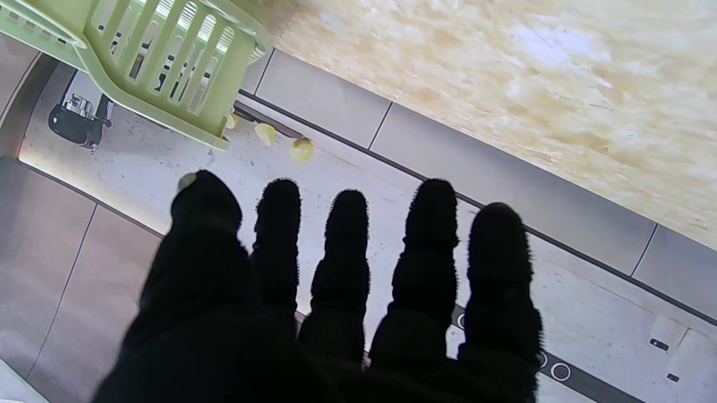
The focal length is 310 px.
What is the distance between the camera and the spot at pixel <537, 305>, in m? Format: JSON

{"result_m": 0.519}

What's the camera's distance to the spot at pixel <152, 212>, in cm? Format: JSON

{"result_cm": 60.8}

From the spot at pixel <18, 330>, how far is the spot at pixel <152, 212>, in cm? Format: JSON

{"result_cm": 44.4}

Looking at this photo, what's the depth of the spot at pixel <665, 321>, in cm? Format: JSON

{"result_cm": 49.6}

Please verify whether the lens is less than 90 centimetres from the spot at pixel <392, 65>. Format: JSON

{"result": true}

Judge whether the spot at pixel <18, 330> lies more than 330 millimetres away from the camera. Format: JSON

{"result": true}

